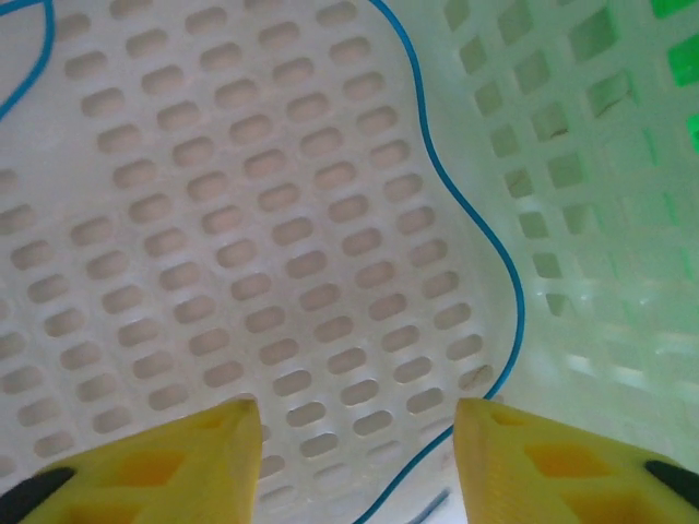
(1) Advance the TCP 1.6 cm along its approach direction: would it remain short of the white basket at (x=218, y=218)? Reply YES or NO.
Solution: YES
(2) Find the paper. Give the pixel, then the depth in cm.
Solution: I can't tell, because I don't see any paper.
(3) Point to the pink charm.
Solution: The camera can't see the pink charm from here.
